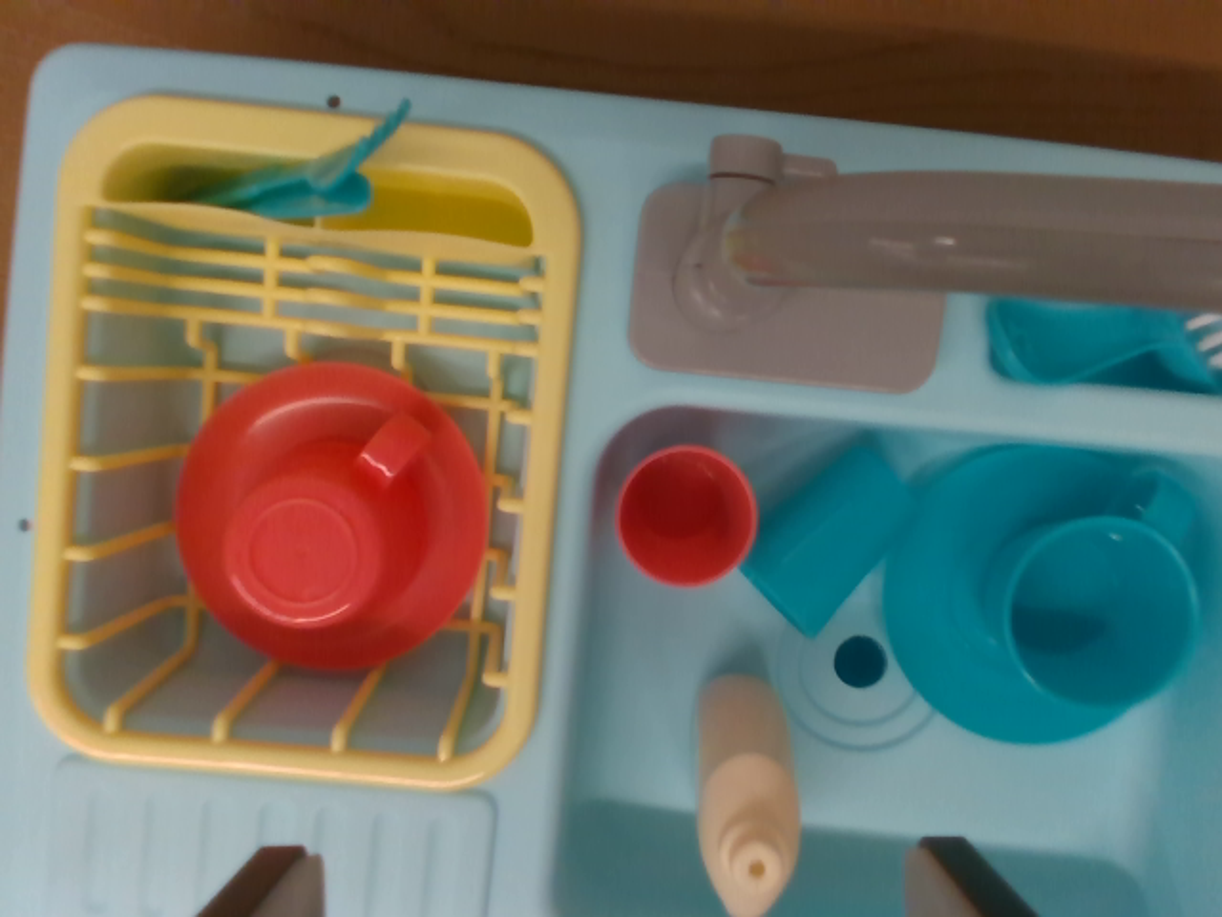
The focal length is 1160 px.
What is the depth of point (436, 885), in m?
0.34
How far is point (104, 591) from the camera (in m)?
0.34
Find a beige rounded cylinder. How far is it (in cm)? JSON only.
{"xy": [749, 816], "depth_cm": 31.0}
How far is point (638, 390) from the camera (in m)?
0.33
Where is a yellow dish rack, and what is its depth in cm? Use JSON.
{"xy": [447, 285], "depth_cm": 35.8}
